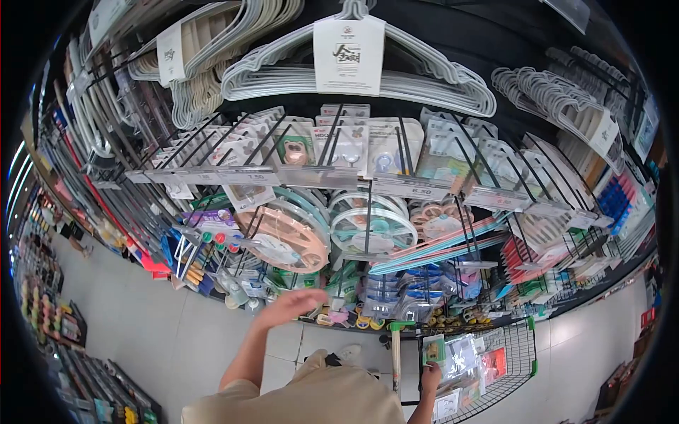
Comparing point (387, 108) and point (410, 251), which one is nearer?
point (387, 108)

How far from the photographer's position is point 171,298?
1551mm

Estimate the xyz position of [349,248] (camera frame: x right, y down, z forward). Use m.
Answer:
(0.033, 0.120, 0.831)

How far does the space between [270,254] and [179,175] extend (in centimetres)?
50.6

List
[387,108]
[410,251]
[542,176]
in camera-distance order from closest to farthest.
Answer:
[542,176]
[387,108]
[410,251]

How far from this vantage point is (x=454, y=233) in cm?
70.4

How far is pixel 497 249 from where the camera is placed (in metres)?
0.994

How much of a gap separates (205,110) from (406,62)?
47.2 centimetres

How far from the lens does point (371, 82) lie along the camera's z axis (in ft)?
0.825

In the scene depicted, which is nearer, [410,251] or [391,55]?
[391,55]

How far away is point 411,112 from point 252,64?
0.437 m

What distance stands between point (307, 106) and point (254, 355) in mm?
659

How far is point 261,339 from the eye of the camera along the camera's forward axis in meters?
0.390

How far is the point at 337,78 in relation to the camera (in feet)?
0.836

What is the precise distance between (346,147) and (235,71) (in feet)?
0.909

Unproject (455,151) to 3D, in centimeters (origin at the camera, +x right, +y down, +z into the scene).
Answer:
(25.5, -14.8, 42.1)

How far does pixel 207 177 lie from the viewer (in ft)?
0.990

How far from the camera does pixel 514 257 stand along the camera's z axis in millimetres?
661

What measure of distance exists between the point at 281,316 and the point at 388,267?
1.445 feet

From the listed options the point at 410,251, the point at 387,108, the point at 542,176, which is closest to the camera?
the point at 542,176

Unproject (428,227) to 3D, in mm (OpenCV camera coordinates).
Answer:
(308, 36, 725)

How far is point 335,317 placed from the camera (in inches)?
46.83
